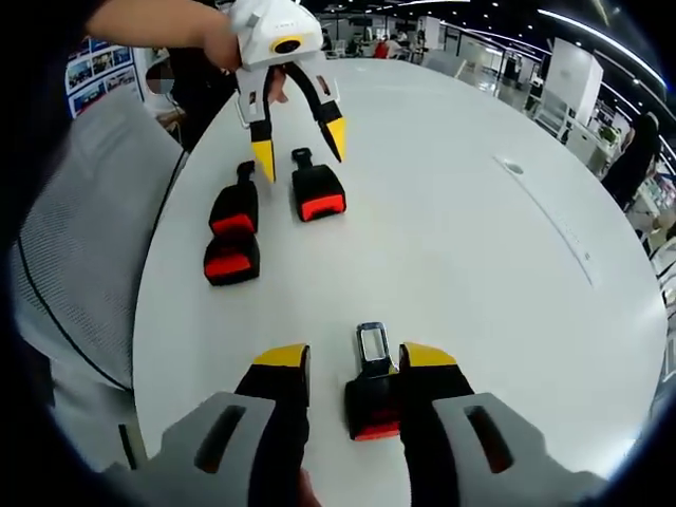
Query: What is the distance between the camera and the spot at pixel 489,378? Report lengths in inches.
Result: approx. 5.2 inches
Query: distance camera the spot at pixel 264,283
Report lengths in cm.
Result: approx. 18.7 centimetres
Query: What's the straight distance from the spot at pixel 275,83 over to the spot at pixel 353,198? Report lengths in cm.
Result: approx. 17.0 centimetres
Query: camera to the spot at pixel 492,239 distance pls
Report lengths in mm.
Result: approx. 220 millimetres
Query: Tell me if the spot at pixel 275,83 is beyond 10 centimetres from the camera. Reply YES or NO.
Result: YES
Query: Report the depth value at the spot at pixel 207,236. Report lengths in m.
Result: approx. 0.219 metres
